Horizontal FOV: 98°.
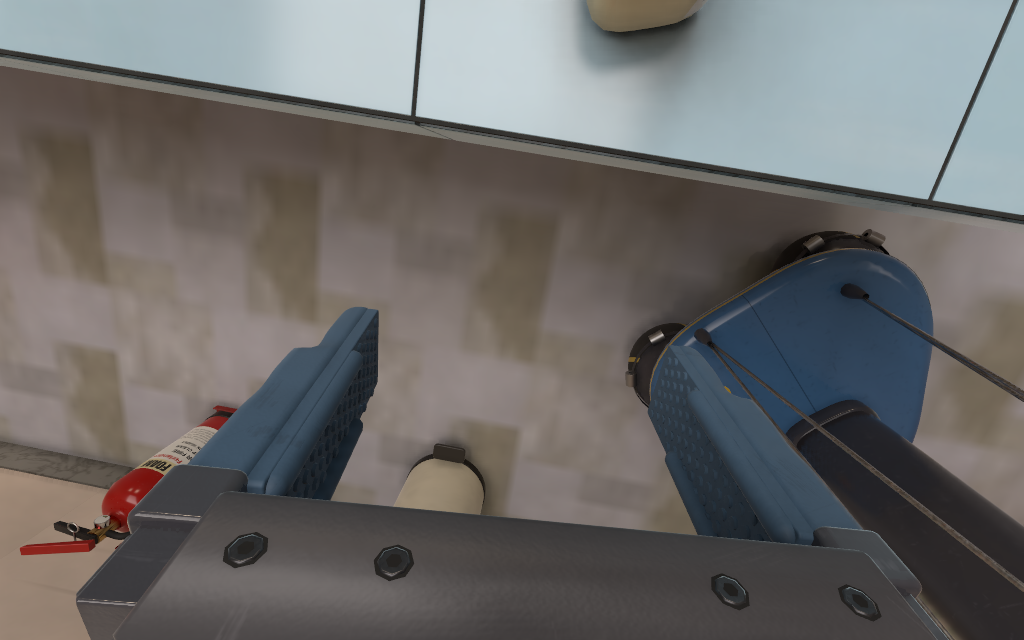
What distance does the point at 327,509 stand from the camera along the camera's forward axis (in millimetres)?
61

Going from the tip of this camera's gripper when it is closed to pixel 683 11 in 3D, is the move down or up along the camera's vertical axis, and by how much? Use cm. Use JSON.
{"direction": "up", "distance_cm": 18.1}

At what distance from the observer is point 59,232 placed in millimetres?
1279

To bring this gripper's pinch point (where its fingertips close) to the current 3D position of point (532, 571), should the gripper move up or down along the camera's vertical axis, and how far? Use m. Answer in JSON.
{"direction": "down", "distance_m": 0.017}

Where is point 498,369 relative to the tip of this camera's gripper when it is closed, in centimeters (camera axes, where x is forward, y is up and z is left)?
(112.5, -12.6, 4.1)

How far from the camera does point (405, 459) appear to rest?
54.98 inches

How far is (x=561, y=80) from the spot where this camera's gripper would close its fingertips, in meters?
0.208

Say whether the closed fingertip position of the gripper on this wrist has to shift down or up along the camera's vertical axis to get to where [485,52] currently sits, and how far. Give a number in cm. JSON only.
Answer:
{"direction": "up", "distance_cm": 18.0}

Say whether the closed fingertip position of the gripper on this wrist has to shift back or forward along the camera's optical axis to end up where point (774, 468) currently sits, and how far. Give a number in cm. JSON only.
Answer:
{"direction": "back", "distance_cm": 5.6}

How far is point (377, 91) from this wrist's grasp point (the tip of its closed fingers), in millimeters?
231

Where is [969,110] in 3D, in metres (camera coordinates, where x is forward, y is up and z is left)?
(0.265, 0.123, -0.269)

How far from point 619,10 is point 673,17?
0.127 feet

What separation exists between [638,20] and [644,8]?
1.8 centimetres

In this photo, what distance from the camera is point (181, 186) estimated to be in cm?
120.7

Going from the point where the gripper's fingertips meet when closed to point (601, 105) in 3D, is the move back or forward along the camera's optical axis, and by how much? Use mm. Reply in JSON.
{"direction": "forward", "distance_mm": 128}

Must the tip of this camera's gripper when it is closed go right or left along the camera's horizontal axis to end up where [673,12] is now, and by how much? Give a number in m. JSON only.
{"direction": "right", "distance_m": 0.084}

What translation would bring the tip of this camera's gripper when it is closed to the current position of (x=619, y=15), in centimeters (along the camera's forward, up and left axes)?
(8.6, 17.6, -5.4)

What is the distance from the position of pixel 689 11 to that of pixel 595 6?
0.166 feet

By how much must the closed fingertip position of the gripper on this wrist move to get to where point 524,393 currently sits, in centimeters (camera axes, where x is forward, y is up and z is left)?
(114.0, -19.6, -3.3)

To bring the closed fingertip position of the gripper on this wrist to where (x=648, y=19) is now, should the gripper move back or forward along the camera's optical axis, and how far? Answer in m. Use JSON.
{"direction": "forward", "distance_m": 0.094}
